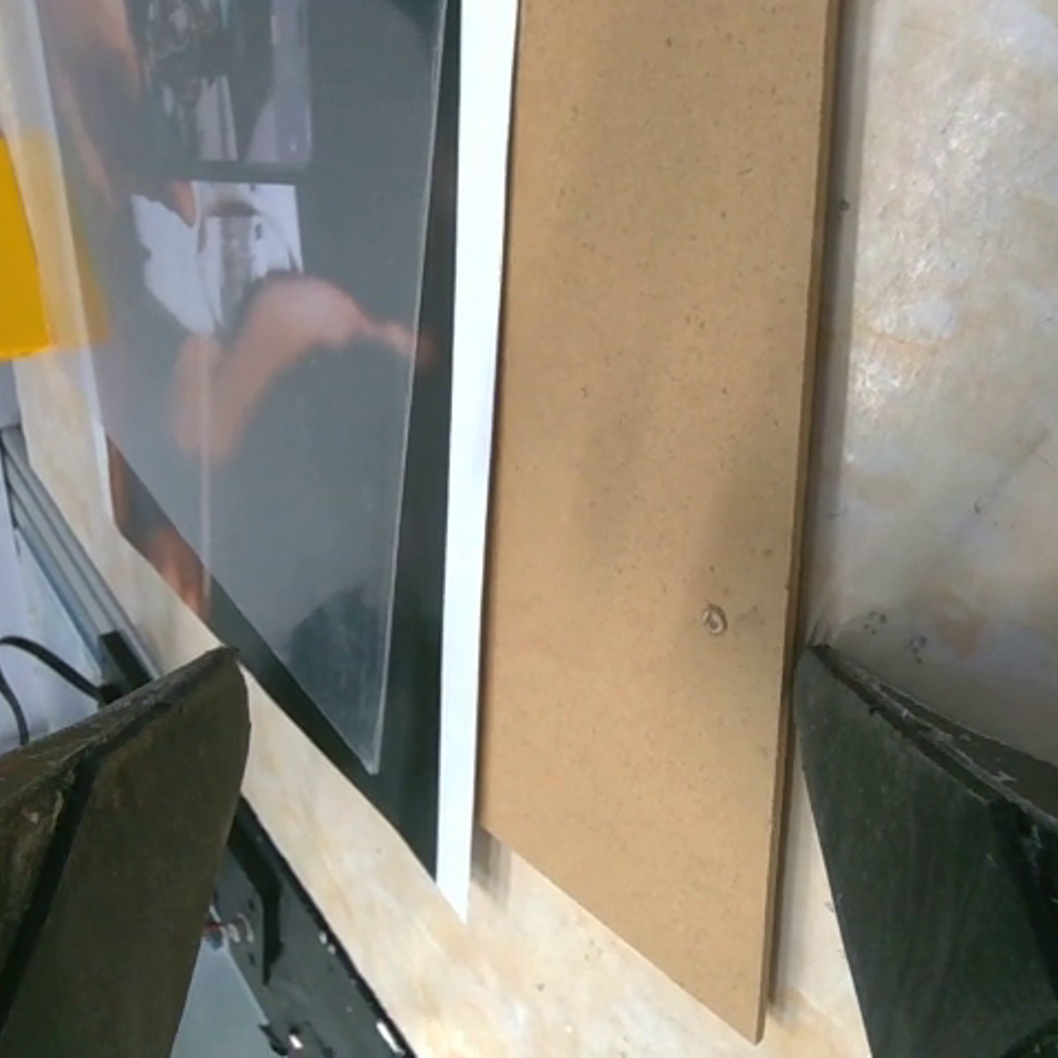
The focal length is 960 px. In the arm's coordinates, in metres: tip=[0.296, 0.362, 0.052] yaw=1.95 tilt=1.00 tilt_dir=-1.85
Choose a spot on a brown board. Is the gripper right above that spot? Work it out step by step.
Brown board: at (673, 93)
Going straight down, the gripper lands at: (665, 615)
Offset right in the picture ≈ 0.000 m
Offset up in the picture ≈ 0.084 m
Picture right, in the arm's axes = (cos(yaw), sin(yaw)) = (cos(1.95), sin(1.95)) = (-0.370, 0.929)
Picture up, in the arm's axes = (-sin(yaw), cos(yaw)) = (-0.929, -0.370)
Move = offset right * picture right + offset up * picture up = 0.000 * (-0.370, 0.929) + 0.084 * (-0.929, -0.370) = (-0.078, -0.031) m
Target = tip + move = (0.296, 0.362) + (-0.078, -0.031) = (0.218, 0.331) m
Distance to move = sqrt((-0.078)^2 + (-0.031)^2) = 0.084 m
Lined up (within 0.02 m)? 0.084 >= 0.02, so no
